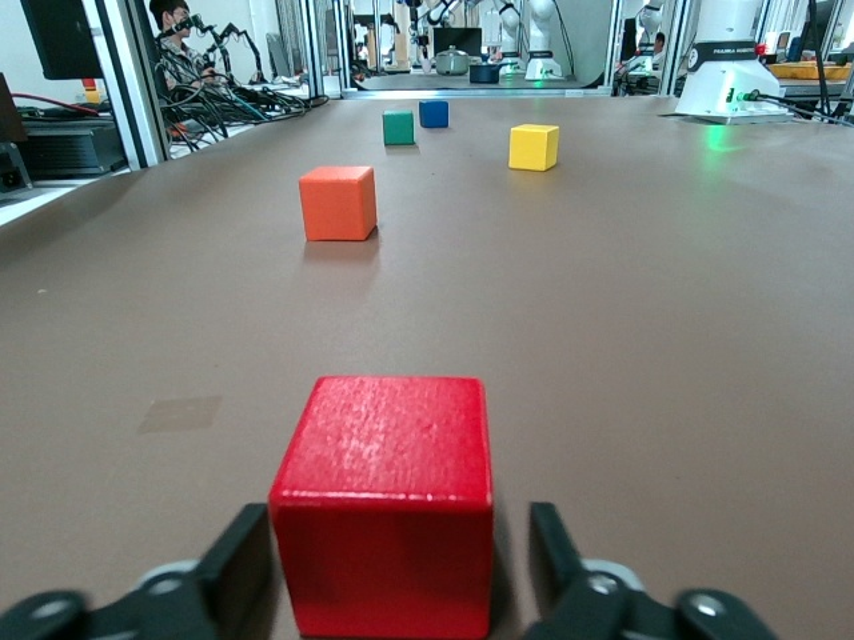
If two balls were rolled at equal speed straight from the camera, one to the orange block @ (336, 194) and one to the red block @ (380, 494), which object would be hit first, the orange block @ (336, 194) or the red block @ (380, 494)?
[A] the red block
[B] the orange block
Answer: A
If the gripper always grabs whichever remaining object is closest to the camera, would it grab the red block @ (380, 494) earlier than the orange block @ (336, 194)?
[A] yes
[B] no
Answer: A
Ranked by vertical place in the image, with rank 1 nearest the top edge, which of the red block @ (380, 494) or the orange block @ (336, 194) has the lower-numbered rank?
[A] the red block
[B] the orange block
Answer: B
